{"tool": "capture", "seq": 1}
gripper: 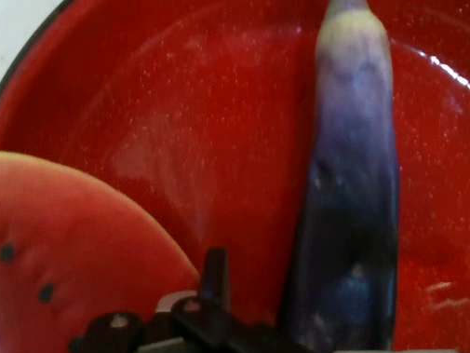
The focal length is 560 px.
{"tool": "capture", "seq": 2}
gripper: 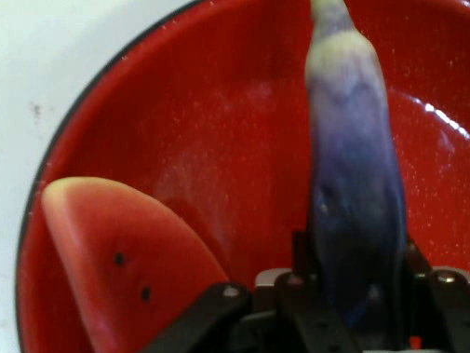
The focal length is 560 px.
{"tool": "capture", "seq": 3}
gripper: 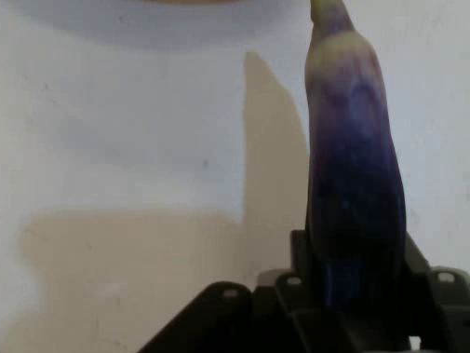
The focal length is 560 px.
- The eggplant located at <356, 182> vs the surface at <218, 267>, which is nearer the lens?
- The eggplant located at <356, 182>.
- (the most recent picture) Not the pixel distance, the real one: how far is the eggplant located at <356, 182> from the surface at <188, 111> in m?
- Roughly 0.130 m in a straight line.
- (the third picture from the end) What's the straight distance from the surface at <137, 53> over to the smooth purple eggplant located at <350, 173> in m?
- 0.092 m
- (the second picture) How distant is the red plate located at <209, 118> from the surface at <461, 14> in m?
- About 0.109 m.
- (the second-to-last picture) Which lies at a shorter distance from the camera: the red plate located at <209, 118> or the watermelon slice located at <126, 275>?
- Closer: the watermelon slice
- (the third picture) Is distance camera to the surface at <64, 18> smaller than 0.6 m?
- yes
